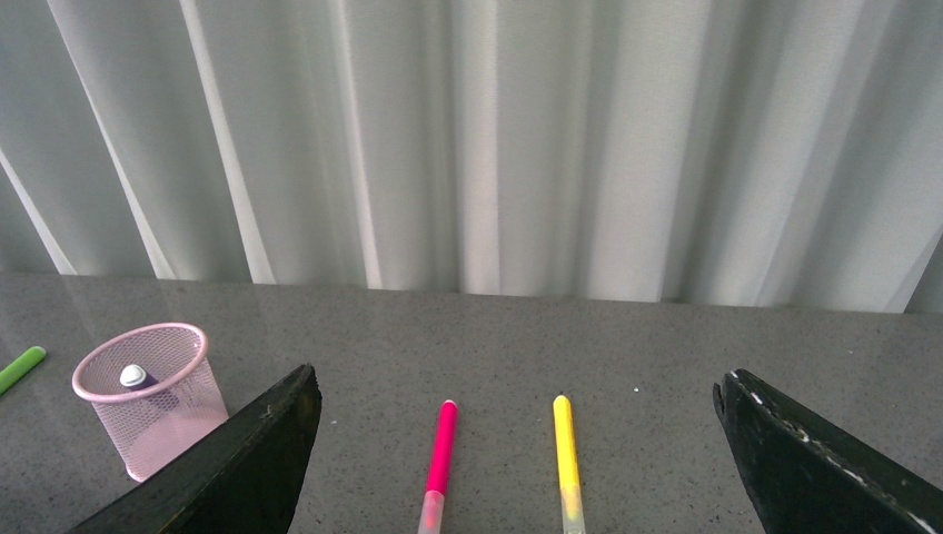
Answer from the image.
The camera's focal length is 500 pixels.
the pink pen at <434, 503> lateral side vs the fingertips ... Left
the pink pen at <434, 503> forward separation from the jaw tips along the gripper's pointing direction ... 0.127 m
